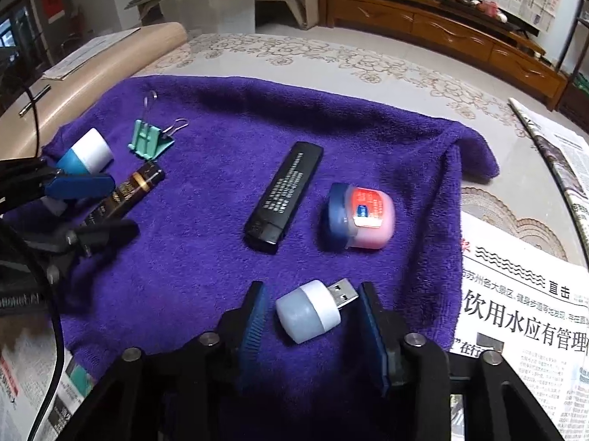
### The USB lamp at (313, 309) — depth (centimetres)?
10.2 cm

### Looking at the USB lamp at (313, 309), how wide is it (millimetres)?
22 mm

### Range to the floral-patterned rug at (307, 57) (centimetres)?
29.0 cm

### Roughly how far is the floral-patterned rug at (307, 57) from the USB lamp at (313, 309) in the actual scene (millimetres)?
307 mm

